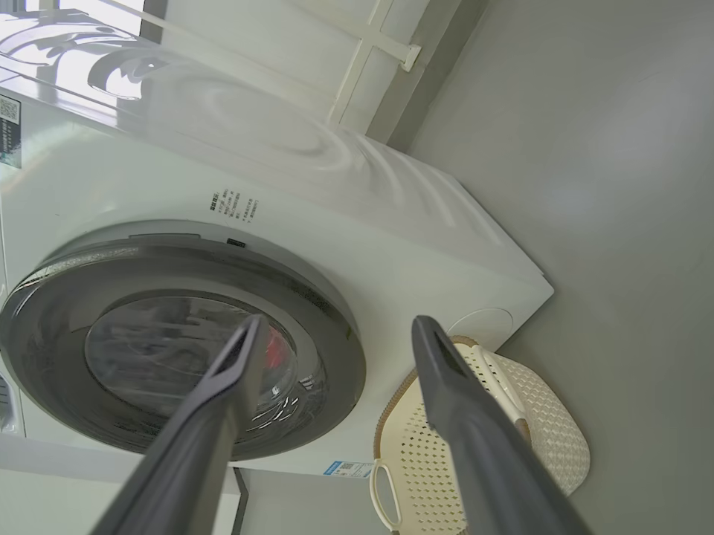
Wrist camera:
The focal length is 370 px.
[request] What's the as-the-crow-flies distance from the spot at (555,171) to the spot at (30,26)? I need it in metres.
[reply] I get 0.812 m.
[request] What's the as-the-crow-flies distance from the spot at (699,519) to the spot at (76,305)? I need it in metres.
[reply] I get 0.679 m.
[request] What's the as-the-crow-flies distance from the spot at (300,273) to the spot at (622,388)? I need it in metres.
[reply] I get 0.403 m.
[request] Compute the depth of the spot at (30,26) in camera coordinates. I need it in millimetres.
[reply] Depth: 426 mm.
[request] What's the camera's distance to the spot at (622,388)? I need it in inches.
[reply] That's 17.4 in.
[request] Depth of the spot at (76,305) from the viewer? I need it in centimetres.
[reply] About 38.6 cm.
